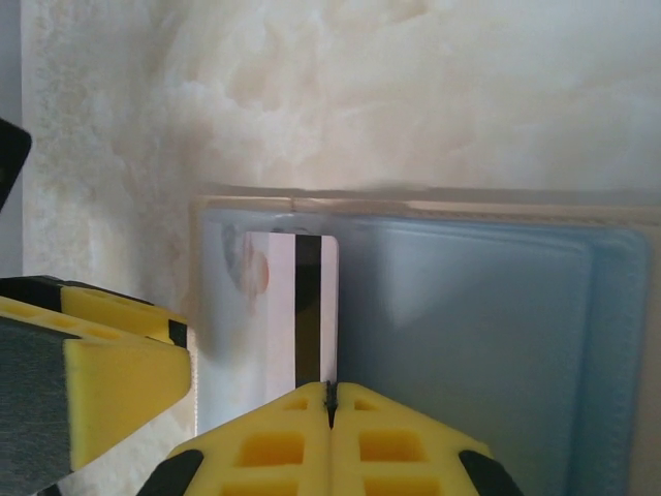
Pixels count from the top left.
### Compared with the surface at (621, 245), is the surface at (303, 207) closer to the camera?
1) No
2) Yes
1)

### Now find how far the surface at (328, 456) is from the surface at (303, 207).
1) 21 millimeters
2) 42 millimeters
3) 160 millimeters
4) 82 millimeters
4)

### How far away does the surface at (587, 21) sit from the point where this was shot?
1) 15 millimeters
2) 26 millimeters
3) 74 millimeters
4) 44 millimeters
3)

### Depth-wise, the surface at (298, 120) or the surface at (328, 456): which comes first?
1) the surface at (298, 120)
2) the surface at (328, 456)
2)

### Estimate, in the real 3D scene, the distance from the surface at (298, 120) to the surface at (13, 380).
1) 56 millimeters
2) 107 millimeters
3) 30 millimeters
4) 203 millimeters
2)

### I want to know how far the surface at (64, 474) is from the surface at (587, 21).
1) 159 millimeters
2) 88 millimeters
1)

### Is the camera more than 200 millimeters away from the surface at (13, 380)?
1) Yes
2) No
2)

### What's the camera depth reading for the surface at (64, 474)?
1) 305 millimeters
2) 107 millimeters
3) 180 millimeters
2)

